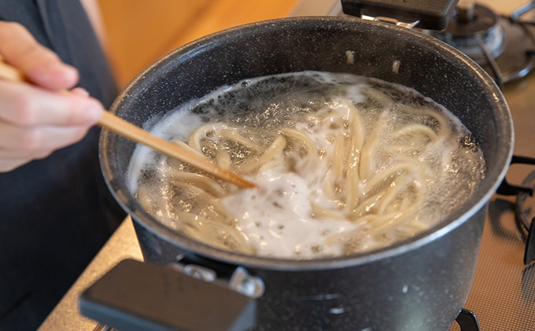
1. how long the pot rim in real life
I need it in cm. Round it. Just the number.
23
2. If I'm looking through this camera, how far away is the pot rim in cm? Round it. Just the number.
47
